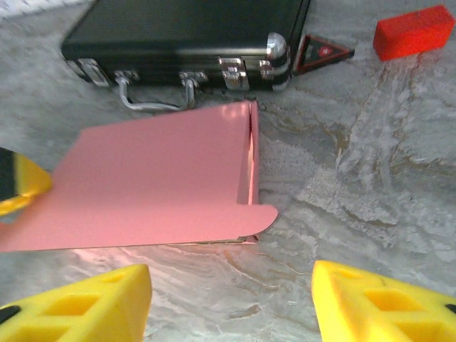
Of the metal handle and the black case at column 231, row 44, which would the gripper's fingertips have to travel farther to reach?
Options: the black case | the metal handle
the metal handle

Is the robot hand farther left than the red block at column 420, row 31?
Options: Yes | No
Yes

Is the pink card more than 20 centimeters from the gripper's fingertips in a straight line?
Options: No | Yes
No

